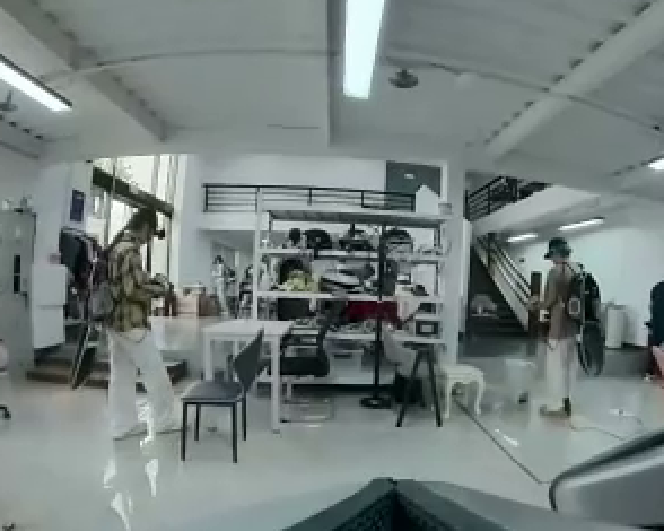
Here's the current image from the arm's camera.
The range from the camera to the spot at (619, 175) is 3682 mm.
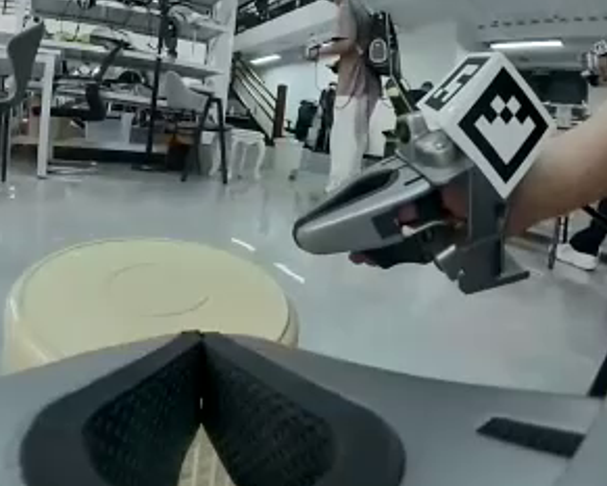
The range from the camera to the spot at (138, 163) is 2501 mm.
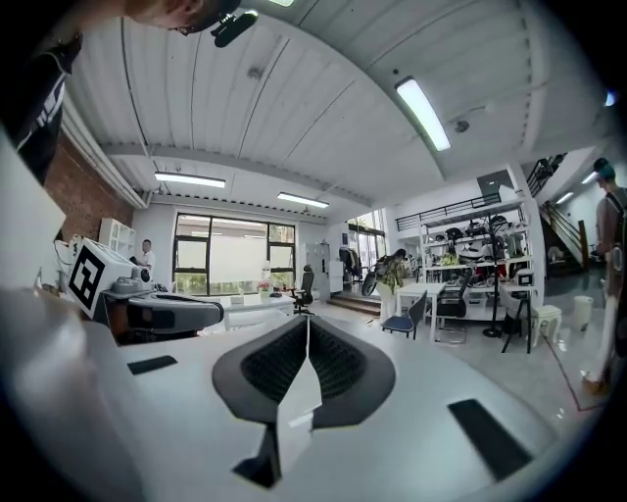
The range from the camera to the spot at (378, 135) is 1676 mm.
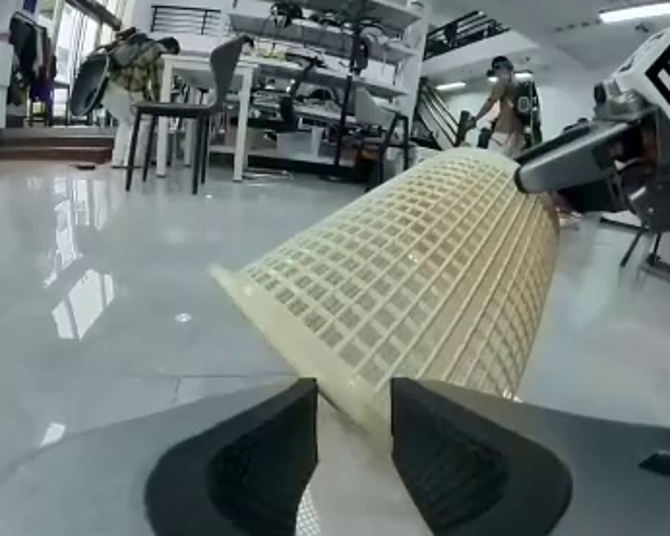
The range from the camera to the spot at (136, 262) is 638 mm.
